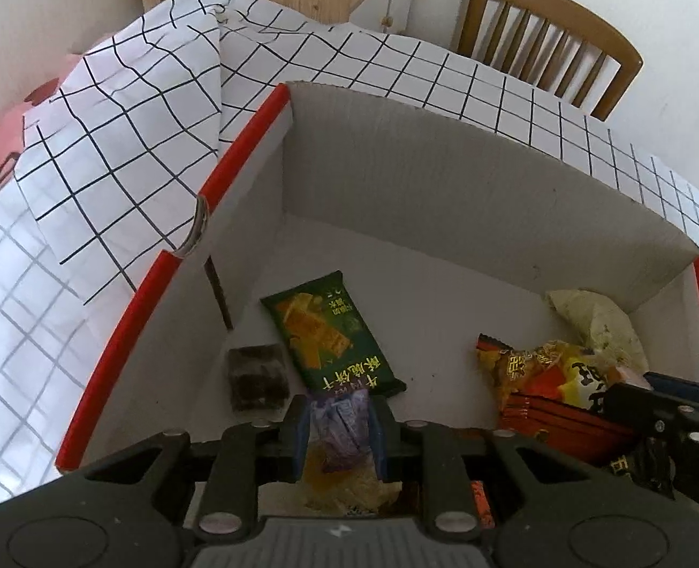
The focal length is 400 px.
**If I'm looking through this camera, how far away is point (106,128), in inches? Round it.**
11 in from the camera.

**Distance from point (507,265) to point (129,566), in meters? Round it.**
The distance is about 0.27 m.

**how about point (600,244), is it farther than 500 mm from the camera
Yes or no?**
no

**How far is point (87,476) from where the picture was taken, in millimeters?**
Estimated at 64 mm.

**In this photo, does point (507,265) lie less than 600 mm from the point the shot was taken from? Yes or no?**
yes

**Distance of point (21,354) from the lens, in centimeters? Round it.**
About 20 cm.

